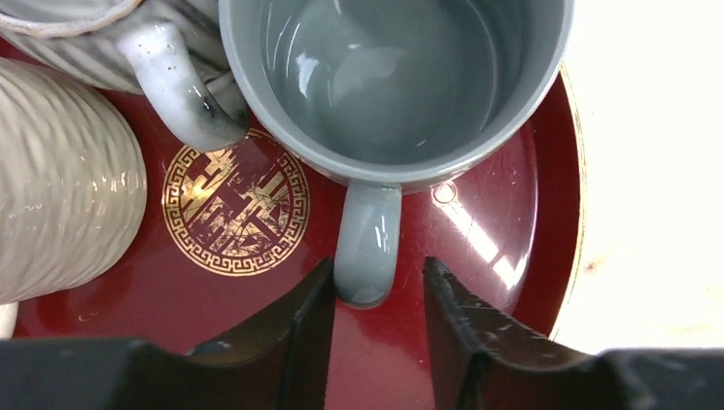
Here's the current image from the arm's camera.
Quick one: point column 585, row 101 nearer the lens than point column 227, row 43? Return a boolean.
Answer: False
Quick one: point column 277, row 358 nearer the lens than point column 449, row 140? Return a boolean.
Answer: True
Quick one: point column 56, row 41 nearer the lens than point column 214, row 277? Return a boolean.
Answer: True
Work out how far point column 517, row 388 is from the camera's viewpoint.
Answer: Point column 517, row 388 lies at roughly 5.0 cm from the camera.
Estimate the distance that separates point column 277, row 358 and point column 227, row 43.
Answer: Point column 227, row 43 lies at a distance from point column 277, row 358 of about 8.2 cm.
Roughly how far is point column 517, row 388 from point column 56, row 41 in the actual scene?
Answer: In the real scene, point column 517, row 388 and point column 56, row 41 are separated by 14.8 cm, point to point.
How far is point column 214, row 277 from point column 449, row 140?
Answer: In the real scene, point column 214, row 277 and point column 449, row 140 are separated by 12.6 cm, point to point.
